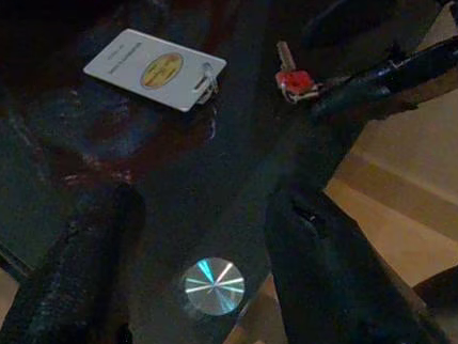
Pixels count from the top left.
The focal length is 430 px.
how wide would u say the round silver cap is
Answer: 3.1 cm
i need the depth for the round silver cap
Answer: 21.6 cm
